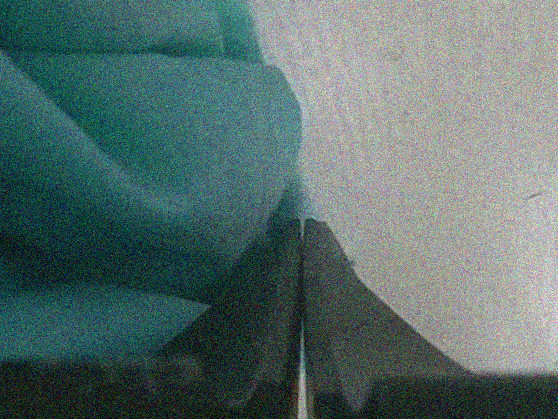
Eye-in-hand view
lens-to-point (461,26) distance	14.5 centimeters
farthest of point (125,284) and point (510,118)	point (510,118)
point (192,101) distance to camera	9.9 centimeters
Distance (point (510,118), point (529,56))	1.9 centimeters
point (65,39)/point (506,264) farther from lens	point (506,264)
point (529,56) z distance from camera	16.0 centimeters
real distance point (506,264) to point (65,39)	17.7 centimeters
